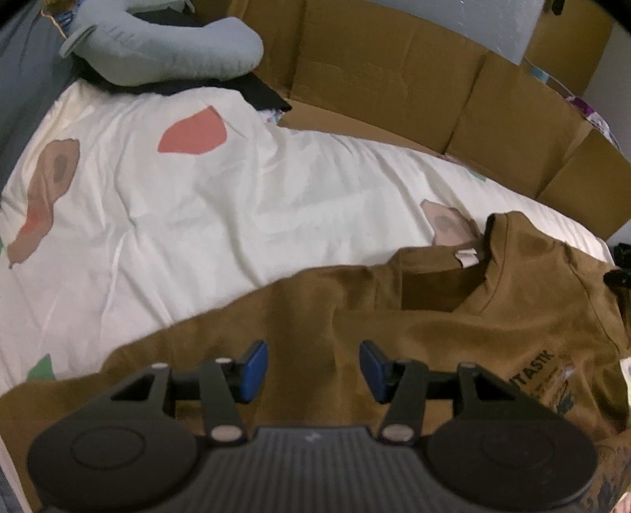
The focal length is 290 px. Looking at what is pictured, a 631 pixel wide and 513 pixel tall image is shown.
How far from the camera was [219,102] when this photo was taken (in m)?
0.260

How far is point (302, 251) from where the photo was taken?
240 millimetres

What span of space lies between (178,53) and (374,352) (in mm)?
338

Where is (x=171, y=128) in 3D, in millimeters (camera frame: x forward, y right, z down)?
(231, -138, -138)

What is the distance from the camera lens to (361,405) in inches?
6.43

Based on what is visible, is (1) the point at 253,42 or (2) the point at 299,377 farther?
(1) the point at 253,42

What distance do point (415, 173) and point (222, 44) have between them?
291 millimetres

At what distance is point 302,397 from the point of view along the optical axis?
158mm

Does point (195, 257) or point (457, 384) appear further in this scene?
point (195, 257)

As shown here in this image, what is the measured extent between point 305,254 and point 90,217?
193 millimetres

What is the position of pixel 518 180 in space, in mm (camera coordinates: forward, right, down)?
(435, 370, -174)

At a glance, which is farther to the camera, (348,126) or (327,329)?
(348,126)

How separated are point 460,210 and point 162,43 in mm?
397

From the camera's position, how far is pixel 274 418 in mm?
153

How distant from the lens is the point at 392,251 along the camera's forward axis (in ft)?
0.865

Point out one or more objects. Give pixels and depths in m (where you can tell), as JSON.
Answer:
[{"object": "dark printed graphic", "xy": [564, 402]}, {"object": "grey neck pillow", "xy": [170, 51], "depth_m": 0.219}]

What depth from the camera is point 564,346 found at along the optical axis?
242mm

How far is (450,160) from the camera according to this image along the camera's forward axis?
450 millimetres
